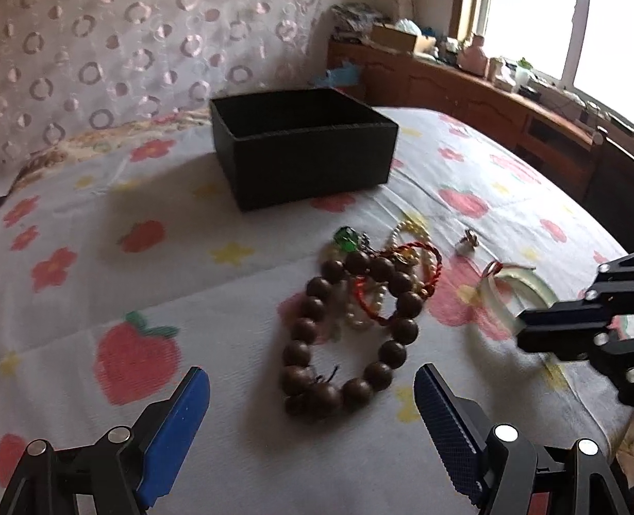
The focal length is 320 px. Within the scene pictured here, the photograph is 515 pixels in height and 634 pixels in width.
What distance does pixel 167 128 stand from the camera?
3.485 feet

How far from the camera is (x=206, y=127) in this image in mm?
351

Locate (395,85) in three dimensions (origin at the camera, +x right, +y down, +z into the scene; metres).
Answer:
(0.449, -1.000, 1.596)

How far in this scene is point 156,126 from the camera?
1.08m

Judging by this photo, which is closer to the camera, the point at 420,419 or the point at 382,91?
the point at 420,419

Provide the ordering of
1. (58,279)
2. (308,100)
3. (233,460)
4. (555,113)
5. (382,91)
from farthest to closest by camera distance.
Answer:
1. (382,91)
2. (555,113)
3. (308,100)
4. (58,279)
5. (233,460)

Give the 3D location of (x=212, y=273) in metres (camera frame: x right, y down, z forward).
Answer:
(-0.061, 0.009, 0.179)

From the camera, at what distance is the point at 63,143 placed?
0.91 meters

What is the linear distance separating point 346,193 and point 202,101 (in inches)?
78.33

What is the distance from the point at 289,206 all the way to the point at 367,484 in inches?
7.37

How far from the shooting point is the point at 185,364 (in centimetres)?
13.6

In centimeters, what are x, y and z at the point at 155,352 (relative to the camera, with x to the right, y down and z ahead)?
(-8.1, 4.6, 13.8)

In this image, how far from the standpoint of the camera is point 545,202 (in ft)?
0.96

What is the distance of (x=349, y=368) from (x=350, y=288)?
1.95 inches

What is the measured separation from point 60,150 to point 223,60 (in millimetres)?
1239

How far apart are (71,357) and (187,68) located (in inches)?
80.37

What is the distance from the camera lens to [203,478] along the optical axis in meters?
0.10

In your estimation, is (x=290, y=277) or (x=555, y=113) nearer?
(x=290, y=277)

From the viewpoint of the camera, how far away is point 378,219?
0.750 feet

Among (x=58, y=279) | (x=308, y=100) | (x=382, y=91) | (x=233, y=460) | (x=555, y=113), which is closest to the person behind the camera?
(x=233, y=460)

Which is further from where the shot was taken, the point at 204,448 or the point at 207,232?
the point at 207,232

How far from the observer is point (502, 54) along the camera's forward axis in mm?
1390

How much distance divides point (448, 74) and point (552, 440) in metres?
1.63
